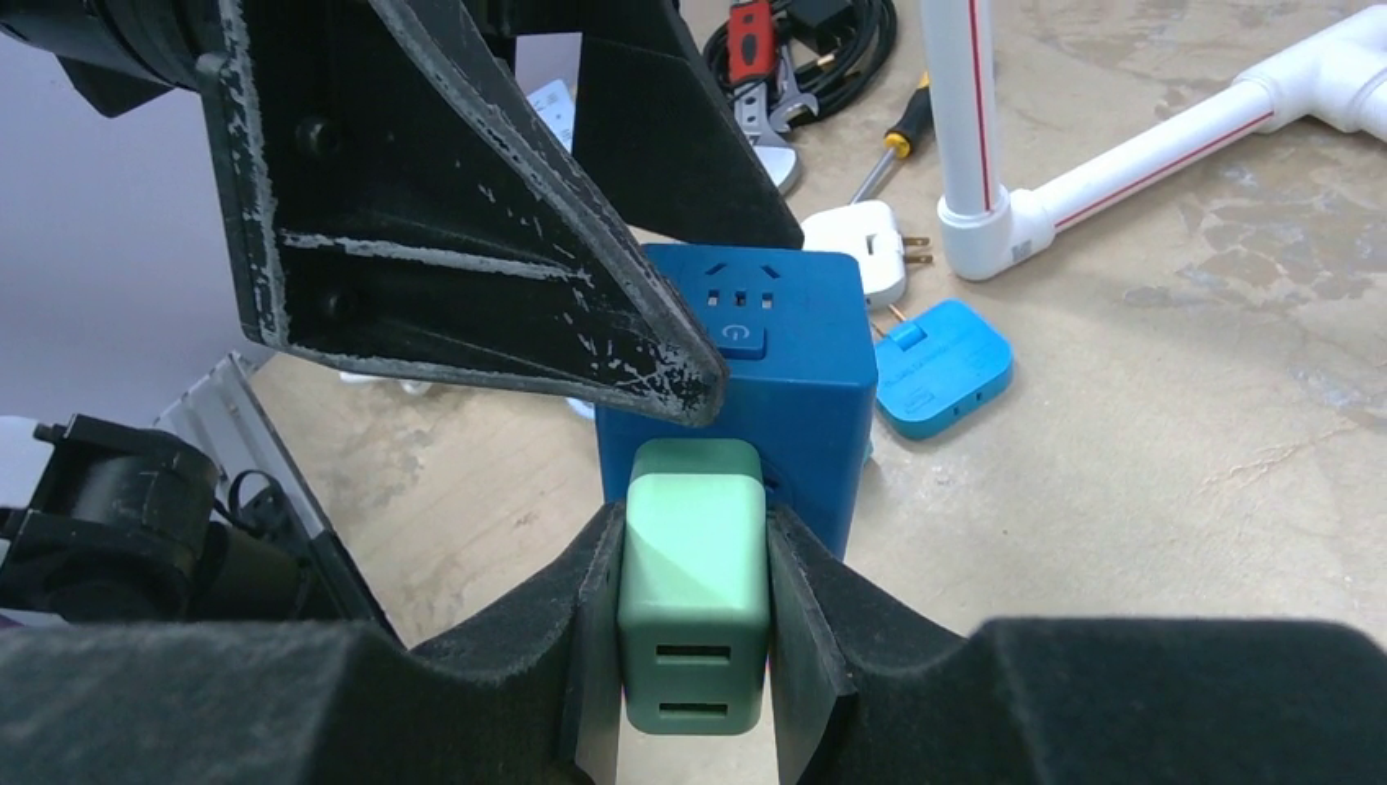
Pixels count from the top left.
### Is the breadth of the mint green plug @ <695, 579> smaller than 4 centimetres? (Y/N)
Y.

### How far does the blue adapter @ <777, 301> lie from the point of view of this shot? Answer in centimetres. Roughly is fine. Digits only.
16

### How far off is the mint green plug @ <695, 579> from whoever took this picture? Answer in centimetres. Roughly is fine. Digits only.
12

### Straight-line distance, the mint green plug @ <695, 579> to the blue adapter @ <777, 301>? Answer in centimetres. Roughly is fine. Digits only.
7

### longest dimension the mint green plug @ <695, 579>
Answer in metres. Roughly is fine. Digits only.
0.05

